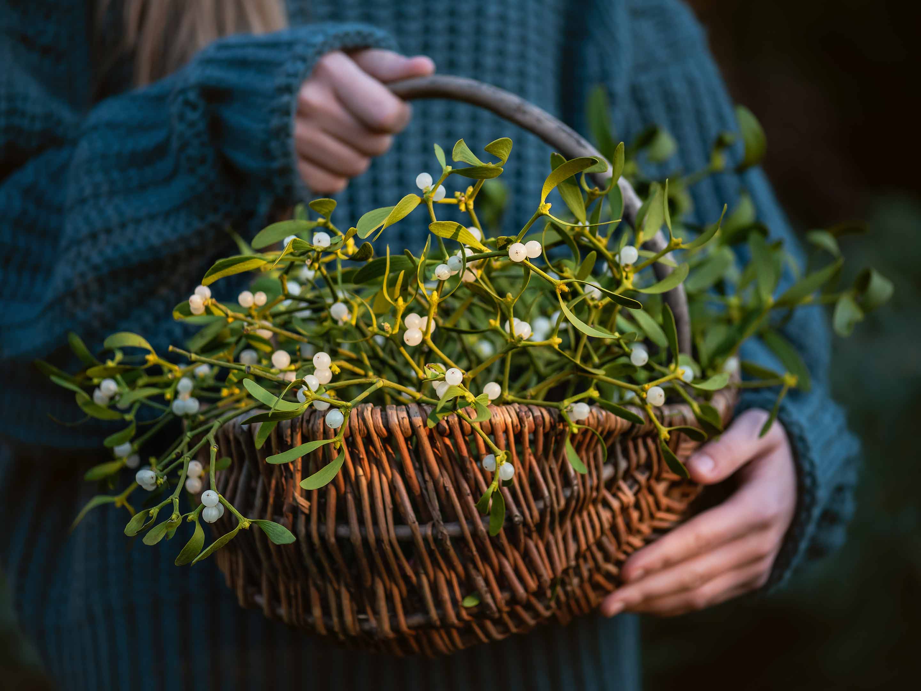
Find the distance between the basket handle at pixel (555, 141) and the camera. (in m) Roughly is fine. About 0.56 m
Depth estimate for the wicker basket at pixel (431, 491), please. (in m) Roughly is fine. About 0.50 m
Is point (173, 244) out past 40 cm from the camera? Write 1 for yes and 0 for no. 1
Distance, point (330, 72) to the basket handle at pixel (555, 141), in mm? About 158 mm
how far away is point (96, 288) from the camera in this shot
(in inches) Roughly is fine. About 27 in
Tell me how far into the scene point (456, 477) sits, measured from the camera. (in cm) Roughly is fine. About 50 cm
